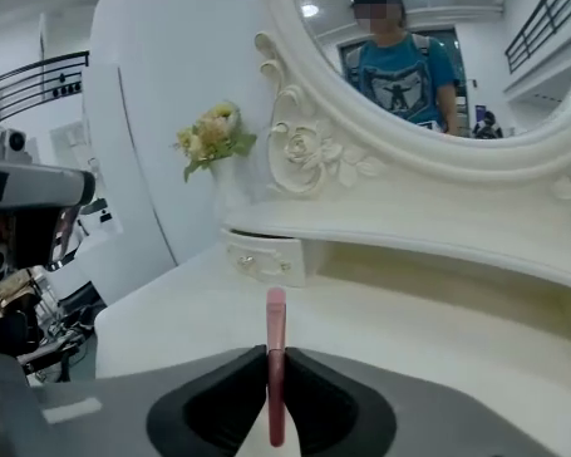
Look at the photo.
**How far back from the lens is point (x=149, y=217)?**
It's roughly 116.0 centimeters from the lens.

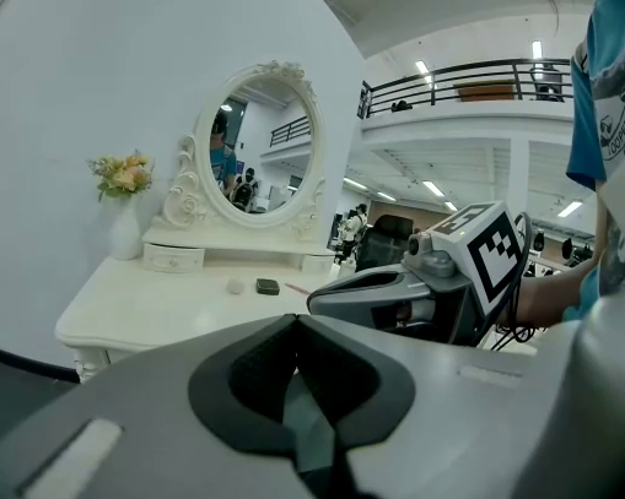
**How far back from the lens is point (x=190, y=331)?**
It's roughly 29.0 centimeters from the lens.

